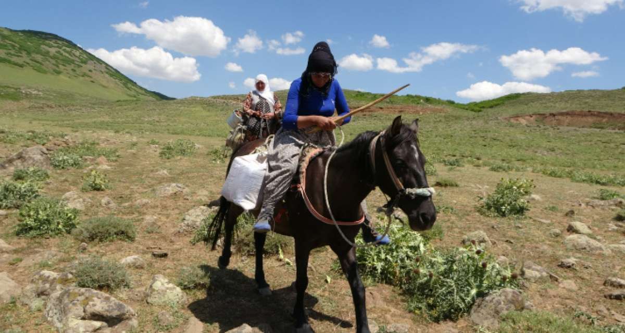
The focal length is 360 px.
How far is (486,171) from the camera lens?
16.2m

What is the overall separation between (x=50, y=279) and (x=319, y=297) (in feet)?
10.9

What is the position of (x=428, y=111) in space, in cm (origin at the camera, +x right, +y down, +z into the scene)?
(1689, -805, 5244)

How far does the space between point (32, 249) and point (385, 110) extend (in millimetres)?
50741

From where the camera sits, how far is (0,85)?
64.2 m

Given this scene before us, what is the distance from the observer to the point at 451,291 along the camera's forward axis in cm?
437

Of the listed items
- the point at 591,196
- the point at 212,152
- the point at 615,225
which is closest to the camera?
the point at 615,225

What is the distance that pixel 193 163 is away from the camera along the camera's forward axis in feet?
45.8

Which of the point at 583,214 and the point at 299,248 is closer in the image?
the point at 299,248

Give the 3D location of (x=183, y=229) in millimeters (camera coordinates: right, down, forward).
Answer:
(-2405, 1166, 6711)

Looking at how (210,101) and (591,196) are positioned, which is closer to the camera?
(591,196)

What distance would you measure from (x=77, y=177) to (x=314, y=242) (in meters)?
9.14

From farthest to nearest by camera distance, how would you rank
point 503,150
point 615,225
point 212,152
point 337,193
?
point 503,150, point 212,152, point 615,225, point 337,193

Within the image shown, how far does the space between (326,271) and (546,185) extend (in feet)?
37.5

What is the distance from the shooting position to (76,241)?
5863 mm

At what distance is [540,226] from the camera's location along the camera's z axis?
7.78 metres

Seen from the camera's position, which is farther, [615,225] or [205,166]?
[205,166]

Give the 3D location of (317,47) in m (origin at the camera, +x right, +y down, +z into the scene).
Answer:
(0.05, -1.29, 3.90)

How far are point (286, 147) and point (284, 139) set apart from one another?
179 millimetres

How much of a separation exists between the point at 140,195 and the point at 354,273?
6954 mm

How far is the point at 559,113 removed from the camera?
44.7 m

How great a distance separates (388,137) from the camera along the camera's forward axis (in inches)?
123

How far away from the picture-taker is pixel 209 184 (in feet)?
34.3
